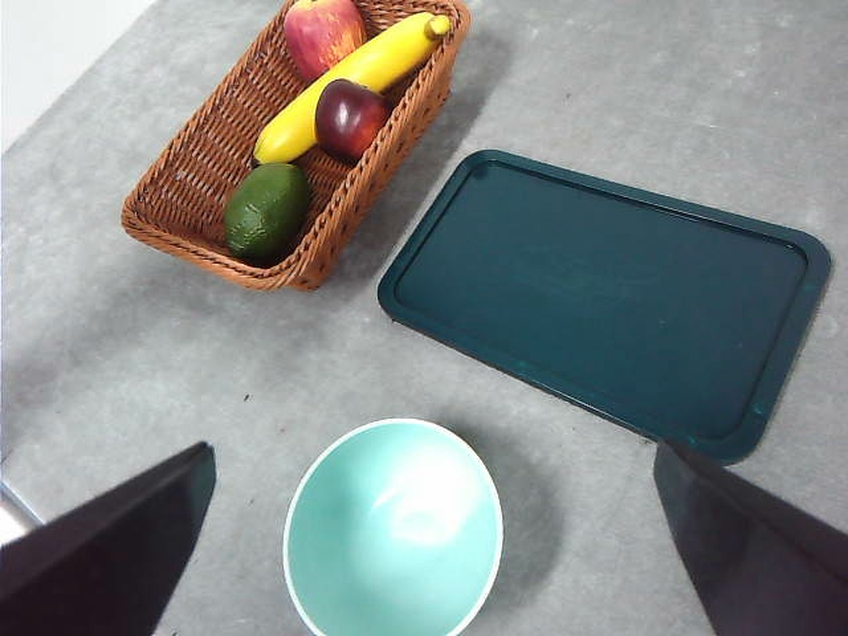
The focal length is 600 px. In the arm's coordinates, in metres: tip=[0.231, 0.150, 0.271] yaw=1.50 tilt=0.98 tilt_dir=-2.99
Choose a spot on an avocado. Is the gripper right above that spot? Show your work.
Avocado: pixel (266, 208)
Going straight down, the gripper lands at: (576, 614)
Gap right in the image ~ -0.185 m
Gap up in the image ~ 0.268 m
Image right, in the arm's axes = (cos(yaw), sin(yaw)) = (cos(1.50), sin(1.50)) = (0.071, 0.997)
Image up, in the arm's axes = (-sin(yaw), cos(yaw)) = (-0.997, 0.071)
Move = gap right * image right + gap up * image up = -0.185 * (0.071, 0.997) + 0.268 * (-0.997, 0.071) = (-0.280, -0.165) m
New position = tip + move = (0.231, 0.150) + (-0.280, -0.165) = (-0.049, -0.015) m
Distance to move = sqrt((-0.280)**2 + (-0.165)**2) = 0.325 m
Lined up (within 0.02 m)? 0.325 >= 0.02, so no
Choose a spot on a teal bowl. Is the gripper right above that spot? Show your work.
Teal bowl: pixel (394, 528)
Going straight down, the gripper lands at: (576, 614)
Gap right in the image ~ -0.104 m
Gap up in the image ~ 0.050 m
Image right, in the arm's axes = (cos(yaw), sin(yaw)) = (cos(1.50), sin(1.50)) = (0.071, 0.997)
Image up, in the arm's axes = (-sin(yaw), cos(yaw)) = (-0.997, 0.071)
Move = gap right * image right + gap up * image up = -0.104 * (0.071, 0.997) + 0.050 * (-0.997, 0.071) = (-0.057, -0.100) m
New position = tip + move = (0.231, 0.150) + (-0.057, -0.100) = (0.174, 0.050) m
Distance to move = sqrt((-0.057)**2 + (-0.100)**2) = 0.115 m
Lined up (within 0.02 m)? 0.115 >= 0.02, so no
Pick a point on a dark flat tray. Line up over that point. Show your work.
Dark flat tray: pixel (610, 298)
Going straight down, the gripper lands at: (576, 614)
Gap right in the image ~ 0.047 m
Gap up in the image ~ 0.187 m
Image right, in the arm's axes = (cos(yaw), sin(yaw)) = (cos(1.50), sin(1.50)) = (0.071, 0.997)
Image up, in the arm's axes = (-sin(yaw), cos(yaw)) = (-0.997, 0.071)
Move = gap right * image right + gap up * image up = 0.047 * (0.071, 0.997) + 0.187 * (-0.997, 0.071) = (-0.183, 0.060) m
New position = tip + move = (0.231, 0.150) + (-0.183, 0.060) = (0.048, 0.210) m
Distance to move = sqrt((-0.183)**2 + 0.060**2) = 0.193 m
Lined up before moving (within 0.02 m)? 0.193 >= 0.02, so no
